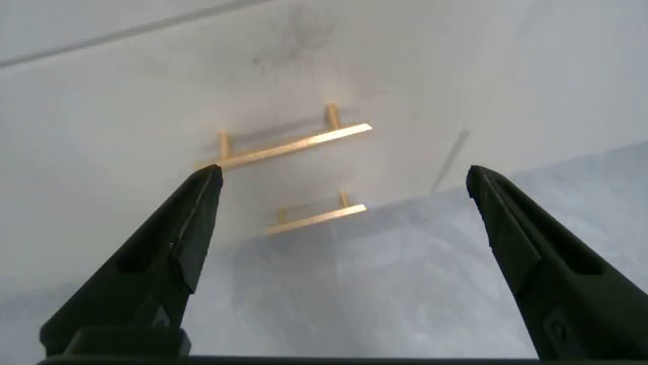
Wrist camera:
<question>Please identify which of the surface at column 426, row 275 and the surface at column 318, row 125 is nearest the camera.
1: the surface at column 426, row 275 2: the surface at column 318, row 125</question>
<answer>2</answer>
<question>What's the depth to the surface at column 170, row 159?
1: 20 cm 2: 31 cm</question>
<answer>2</answer>
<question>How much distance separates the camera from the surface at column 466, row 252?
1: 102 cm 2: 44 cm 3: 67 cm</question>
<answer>3</answer>
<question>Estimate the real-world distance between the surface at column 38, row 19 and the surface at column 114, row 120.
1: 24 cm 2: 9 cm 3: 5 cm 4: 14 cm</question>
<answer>2</answer>
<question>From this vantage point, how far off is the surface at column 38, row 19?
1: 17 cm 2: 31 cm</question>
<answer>1</answer>
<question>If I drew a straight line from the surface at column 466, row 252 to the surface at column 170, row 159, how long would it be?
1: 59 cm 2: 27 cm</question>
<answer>1</answer>
